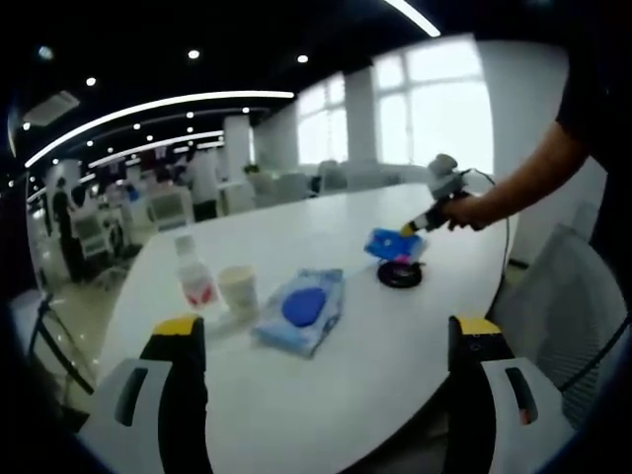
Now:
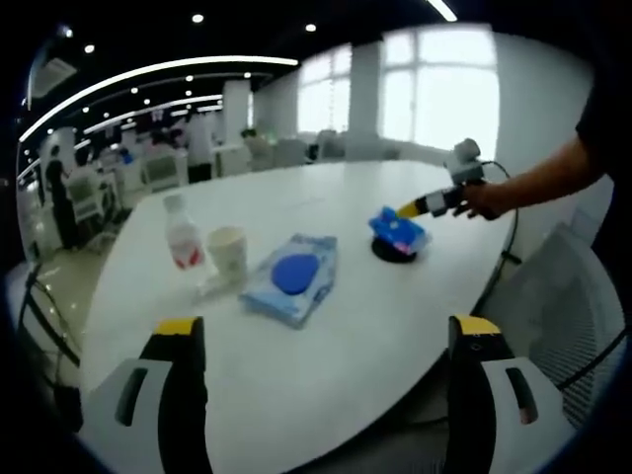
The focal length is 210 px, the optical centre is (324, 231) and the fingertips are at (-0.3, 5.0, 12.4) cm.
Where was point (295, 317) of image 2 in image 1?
[306, 348]
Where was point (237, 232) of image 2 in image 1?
[247, 270]
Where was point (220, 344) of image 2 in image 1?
[233, 375]
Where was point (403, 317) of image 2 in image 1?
[408, 340]
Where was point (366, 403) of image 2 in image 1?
[376, 423]
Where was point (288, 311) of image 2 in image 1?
[299, 342]
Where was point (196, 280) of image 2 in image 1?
[209, 316]
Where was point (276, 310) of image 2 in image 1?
[288, 342]
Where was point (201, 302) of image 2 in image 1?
[215, 336]
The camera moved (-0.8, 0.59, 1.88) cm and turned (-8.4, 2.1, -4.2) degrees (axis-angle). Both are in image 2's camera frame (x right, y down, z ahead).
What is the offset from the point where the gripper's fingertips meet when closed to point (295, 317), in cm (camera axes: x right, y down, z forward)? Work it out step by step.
Same point in image 1: (306, 348)
Lens distortion: too large to triangulate
Depth ≈ 27.1 cm
Right of the camera ≈ -4.0 cm
Down from the camera ≈ 11.9 cm
Offset = (right, down, depth) − fingertips = (-4.0, 11.9, 27.1) − (-0.3, 5.0, 12.4) = (-3.7, 6.9, 14.7) cm
Would the fingertips close on that exact spot? no
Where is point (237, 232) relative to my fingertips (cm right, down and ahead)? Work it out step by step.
Same point in image 1: (247, 270)
Lens distortion: small
Without the rotation = (247, 270) rotated by (8.4, -2.1, 4.2) degrees = (238, 233)
Parallax in x = 238 − 237 = 1 px, too small to triangulate
Depth ≈ 33.8 cm
Right of the camera ≈ -15.0 cm
Down from the camera ≈ 0.2 cm
Offset = (right, down, depth) − fingertips = (-15.0, 0.2, 33.8) − (-0.3, 5.0, 12.4) = (-14.7, -4.8, 21.4) cm
Would the fingertips close on that exact spot? no
